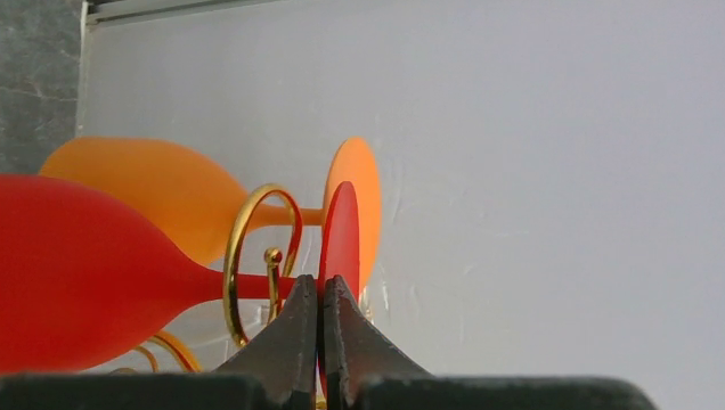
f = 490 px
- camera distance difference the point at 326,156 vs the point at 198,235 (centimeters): 22.8
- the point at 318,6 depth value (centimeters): 48.9
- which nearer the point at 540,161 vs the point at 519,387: point at 519,387
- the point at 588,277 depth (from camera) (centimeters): 39.6
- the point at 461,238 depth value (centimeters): 42.4
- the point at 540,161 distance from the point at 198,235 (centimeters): 29.5
